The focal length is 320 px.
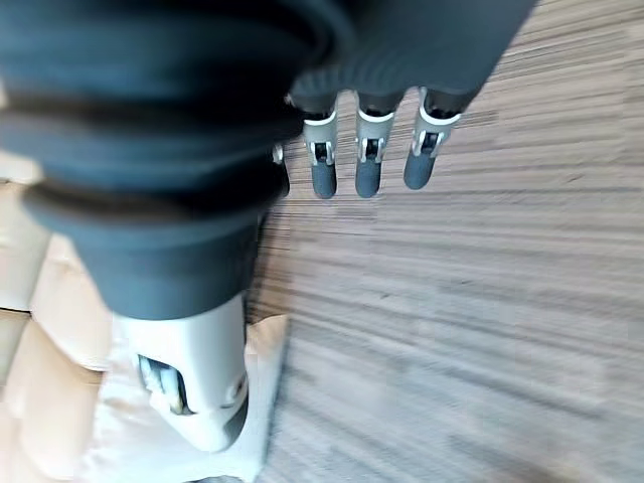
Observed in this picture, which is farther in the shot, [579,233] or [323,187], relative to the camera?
[579,233]

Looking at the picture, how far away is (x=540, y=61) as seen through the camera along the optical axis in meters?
0.591

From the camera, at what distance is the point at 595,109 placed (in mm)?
528

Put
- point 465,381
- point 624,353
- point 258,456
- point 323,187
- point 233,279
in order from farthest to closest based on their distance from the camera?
point 258,456
point 465,381
point 624,353
point 323,187
point 233,279

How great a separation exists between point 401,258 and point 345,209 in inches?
7.85

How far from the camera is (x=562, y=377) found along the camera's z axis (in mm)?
488

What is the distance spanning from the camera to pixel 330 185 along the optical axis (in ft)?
0.581

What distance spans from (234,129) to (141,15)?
16 mm

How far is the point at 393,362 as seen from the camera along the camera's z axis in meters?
0.642

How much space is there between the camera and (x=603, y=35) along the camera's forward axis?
53.9cm

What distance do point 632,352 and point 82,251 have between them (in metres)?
0.655

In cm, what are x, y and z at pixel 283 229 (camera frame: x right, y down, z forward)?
(-6.8, -7.7, 91.0)

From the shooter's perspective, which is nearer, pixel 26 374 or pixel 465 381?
pixel 465 381

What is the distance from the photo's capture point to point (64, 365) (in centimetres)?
71.0

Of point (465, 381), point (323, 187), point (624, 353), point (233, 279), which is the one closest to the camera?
point (233, 279)

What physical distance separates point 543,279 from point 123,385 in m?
0.773

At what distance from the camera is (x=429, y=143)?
0.157 meters

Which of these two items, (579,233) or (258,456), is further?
(258,456)

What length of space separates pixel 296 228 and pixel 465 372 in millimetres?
525

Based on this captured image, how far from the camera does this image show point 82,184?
0.151 feet

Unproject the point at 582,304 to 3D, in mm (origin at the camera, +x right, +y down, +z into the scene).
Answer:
(427, 74, 493)

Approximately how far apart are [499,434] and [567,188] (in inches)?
16.59

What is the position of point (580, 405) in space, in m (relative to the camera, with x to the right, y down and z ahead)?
(0.406, 0.220, 0.469)
